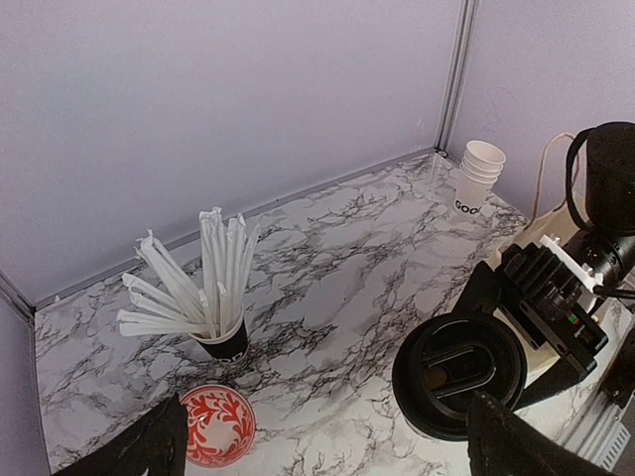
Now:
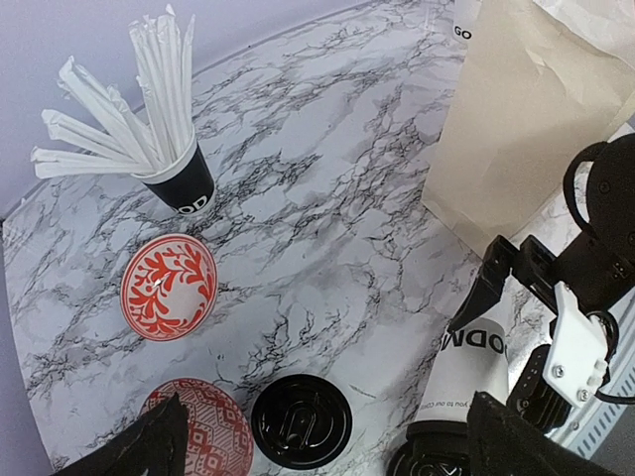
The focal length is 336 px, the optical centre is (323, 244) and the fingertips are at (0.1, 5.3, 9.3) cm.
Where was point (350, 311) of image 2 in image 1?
[352, 455]
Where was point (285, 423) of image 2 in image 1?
out of view
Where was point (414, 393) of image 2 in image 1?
out of view
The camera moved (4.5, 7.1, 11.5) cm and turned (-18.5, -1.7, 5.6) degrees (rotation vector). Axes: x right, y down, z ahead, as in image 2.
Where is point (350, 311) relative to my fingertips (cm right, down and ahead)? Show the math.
In image 1: (352, 455)
Lens distortion: too large to triangulate
Estimated depth ≈ 34.3 cm
Right of the camera ≈ 2.8 cm
Down from the camera ≈ 7.0 cm
Offset = (right, down, depth) − fingertips = (2.8, 7.0, 34.3) − (0.1, 5.3, 9.3) = (2.7, 1.7, 25.0) cm
Between the fingers? no
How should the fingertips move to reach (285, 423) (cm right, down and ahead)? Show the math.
In image 1: out of view, so can't triangulate
Estimated depth ≈ 28.0 cm
Right of the camera ≈ -3.6 cm
Down from the camera ≈ 16.7 cm
Offset = (right, down, depth) − fingertips = (-3.6, 16.7, 28.0) − (0.1, 5.3, 9.3) = (-3.7, 11.4, 18.7) cm
Between the fingers? no
